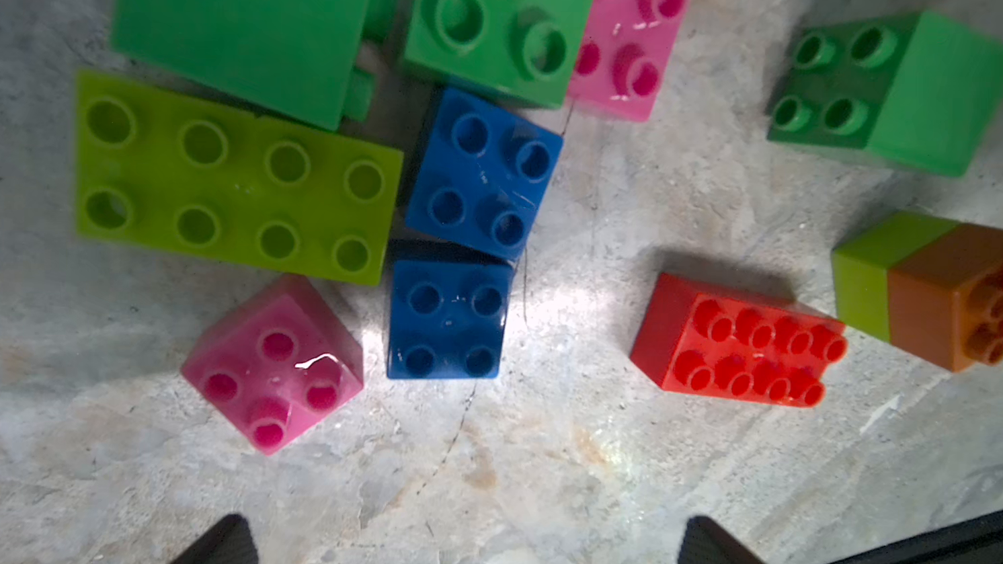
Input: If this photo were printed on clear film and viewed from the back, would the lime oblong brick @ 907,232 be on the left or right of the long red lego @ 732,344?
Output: left
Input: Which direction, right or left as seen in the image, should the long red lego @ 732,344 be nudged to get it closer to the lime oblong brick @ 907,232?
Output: right
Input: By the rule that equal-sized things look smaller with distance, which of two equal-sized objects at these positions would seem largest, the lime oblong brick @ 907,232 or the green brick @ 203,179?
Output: the green brick
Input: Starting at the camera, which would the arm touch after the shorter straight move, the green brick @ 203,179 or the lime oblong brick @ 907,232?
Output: the green brick
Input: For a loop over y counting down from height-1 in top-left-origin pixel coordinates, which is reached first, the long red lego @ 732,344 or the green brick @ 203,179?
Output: the long red lego
